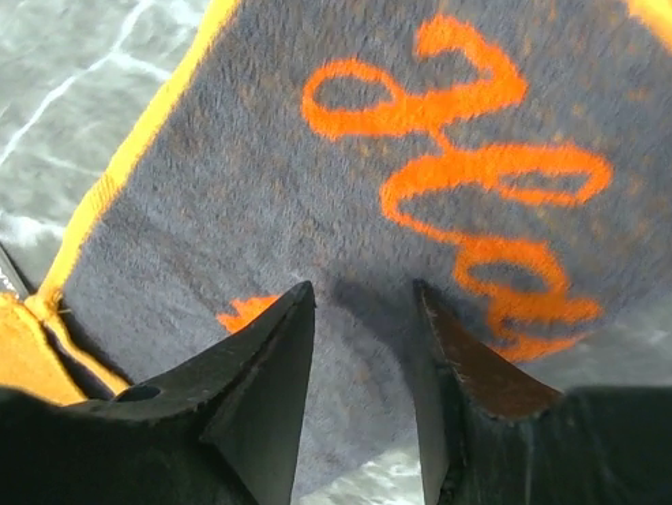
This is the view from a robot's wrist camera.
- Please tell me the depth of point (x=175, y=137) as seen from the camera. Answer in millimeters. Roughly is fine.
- 169 millimeters.
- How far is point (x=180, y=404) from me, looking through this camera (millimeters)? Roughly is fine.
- 71 millimeters.
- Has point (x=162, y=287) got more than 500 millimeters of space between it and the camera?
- No.
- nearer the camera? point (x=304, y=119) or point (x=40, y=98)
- Point (x=304, y=119).
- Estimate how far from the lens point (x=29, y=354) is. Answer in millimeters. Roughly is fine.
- 251 millimeters.
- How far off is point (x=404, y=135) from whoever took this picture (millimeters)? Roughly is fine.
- 135 millimeters.
